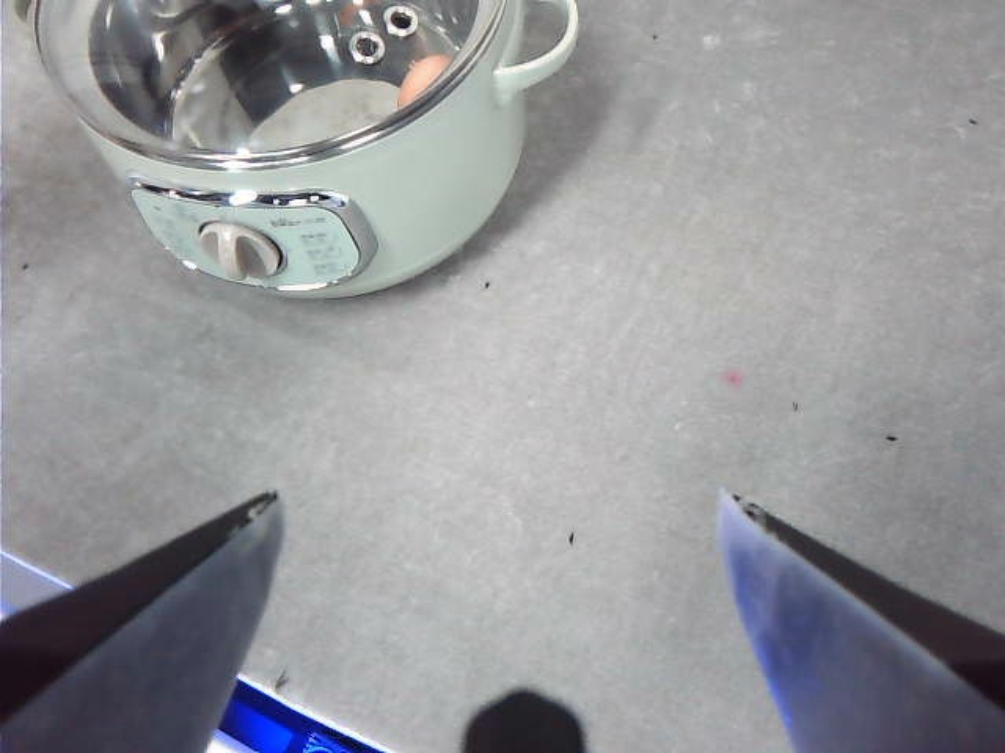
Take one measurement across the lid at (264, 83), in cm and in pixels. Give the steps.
Actual size ≈ 19.7 cm
Edge pixels: (57, 83), (456, 83)
Size in pixels = 456 − 57 = 399 px
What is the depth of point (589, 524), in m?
0.38
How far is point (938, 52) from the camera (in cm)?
50.2
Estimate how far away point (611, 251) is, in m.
0.45
